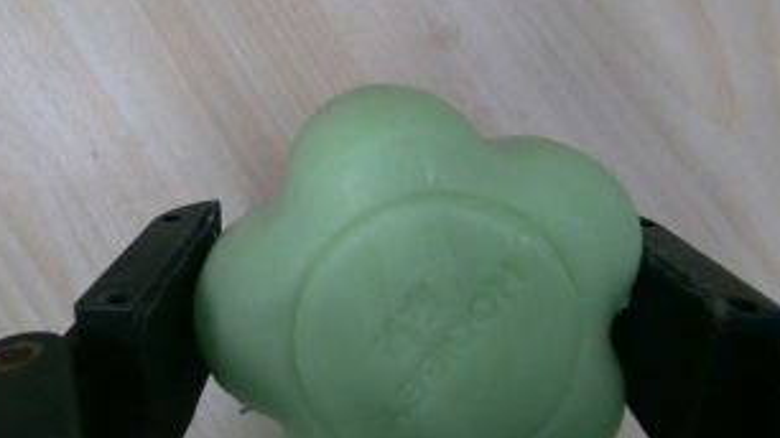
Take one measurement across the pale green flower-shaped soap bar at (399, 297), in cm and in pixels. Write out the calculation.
True size ≈ 5.8 cm
Opposite edges: (202, 274), (610, 322)
Size in the image = √((610 − 202)² + (322 − 274)²) = 411 px
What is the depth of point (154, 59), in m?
0.14
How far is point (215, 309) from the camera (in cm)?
7.5
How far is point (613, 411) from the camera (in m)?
0.08
